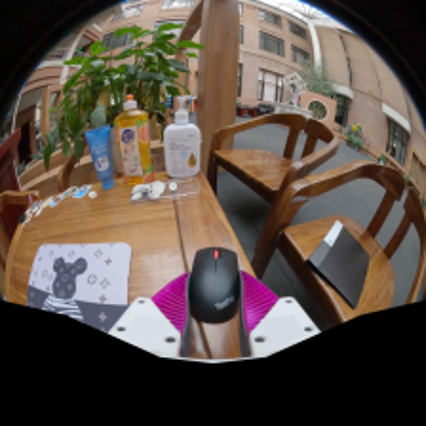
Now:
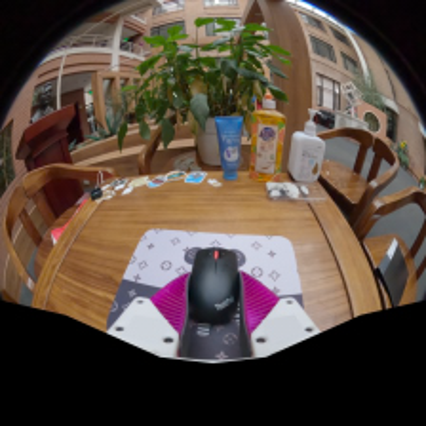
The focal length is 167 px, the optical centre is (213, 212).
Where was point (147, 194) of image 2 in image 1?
[47, 214]
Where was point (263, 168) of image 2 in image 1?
[131, 171]
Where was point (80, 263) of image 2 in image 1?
[14, 276]
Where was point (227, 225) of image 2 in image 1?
[84, 235]
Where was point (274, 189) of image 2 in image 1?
[138, 191]
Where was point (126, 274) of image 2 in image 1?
[29, 281]
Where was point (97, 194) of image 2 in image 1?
[23, 218]
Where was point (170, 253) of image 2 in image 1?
[47, 264]
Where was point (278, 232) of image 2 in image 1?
[122, 238]
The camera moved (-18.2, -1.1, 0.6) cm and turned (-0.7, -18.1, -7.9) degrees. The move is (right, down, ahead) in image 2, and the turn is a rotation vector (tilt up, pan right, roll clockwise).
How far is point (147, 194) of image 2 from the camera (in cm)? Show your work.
Match in image 1: (47, 214)
Lens distortion: too large to triangulate
Depth by eye ≈ 39.0 cm
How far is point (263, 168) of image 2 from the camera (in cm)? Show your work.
Match in image 1: (131, 171)
Lens distortion: too large to triangulate
Depth by eye ≈ 38.6 cm
